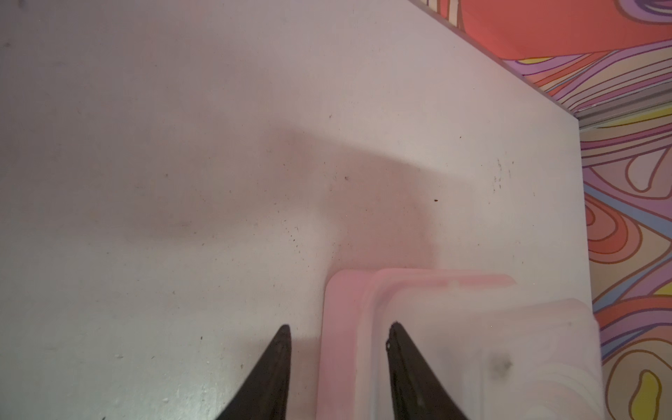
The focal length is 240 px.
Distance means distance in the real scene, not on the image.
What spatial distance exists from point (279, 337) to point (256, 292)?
10.1 cm

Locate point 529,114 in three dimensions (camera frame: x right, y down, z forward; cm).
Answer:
(32.7, -14.6, 40.2)

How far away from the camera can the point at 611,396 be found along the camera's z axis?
459 mm

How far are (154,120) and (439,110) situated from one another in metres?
0.291

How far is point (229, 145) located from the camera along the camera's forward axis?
0.582 feet

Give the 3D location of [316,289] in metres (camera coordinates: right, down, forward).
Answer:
(-0.018, 0.066, 0.198)

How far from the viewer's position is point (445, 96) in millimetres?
302

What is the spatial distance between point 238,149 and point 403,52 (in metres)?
0.219

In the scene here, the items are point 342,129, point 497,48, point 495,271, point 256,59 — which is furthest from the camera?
point 497,48

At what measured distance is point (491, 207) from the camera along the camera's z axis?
0.326 metres

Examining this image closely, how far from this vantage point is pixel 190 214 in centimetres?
16.2

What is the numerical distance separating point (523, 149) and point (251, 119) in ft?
1.374

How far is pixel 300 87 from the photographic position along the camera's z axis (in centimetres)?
20.9

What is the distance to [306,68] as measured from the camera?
0.213m

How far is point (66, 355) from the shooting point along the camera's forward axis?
0.423 feet

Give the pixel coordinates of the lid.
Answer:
(473, 327)

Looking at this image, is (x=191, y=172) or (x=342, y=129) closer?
(x=191, y=172)

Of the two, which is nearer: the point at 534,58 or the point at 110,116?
the point at 110,116
